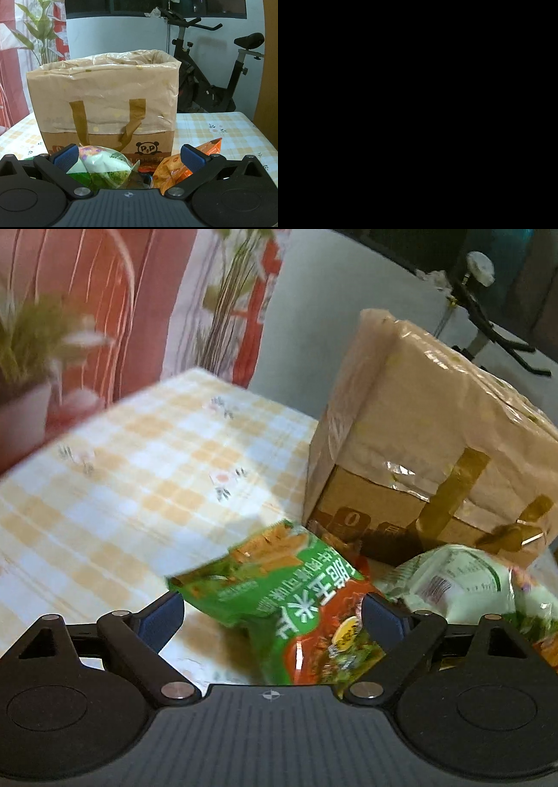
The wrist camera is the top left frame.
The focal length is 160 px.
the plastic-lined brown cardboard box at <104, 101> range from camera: 273 millimetres.
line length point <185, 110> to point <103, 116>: 1303 millimetres.
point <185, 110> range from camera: 1486 millimetres.
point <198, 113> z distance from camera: 563 millimetres.
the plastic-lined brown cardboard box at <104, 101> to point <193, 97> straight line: 1232 millimetres.
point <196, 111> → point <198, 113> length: 966 millimetres.
